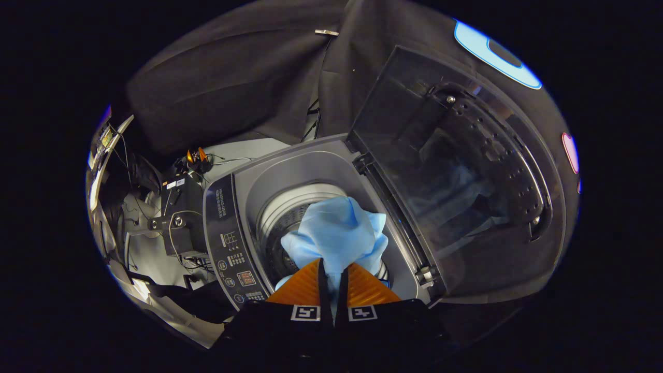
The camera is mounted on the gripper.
Input: is the point at (434, 203) more distant from the lens than the washing machine @ (259, 176)
Output: no
Input: From this vantage point, how far off is the point at (208, 213)? Reply in plain English.
Output: About 214 mm.
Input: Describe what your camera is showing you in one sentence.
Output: A wide fisheye view shows a gripper with orange fingers at a light blue cloth over the drum of an open top-loading washing machine, with dark fabric behind it.
Input: At what distance from the camera does the point at (237, 220) appear? Reply in plain English.
Output: Estimated at 214 mm.
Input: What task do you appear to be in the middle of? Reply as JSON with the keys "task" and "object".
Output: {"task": "moving laundry into or out of a washing machine", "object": "light blue cloth"}
Input: Give me the range from the camera to the point at (421, 170). Reply in plain English.
Output: Estimated at 206 mm.
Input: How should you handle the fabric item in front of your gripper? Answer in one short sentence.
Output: Pinch a fold of the cloth firmly and keep it clear of the machine's rim and lid hinge as you move it.
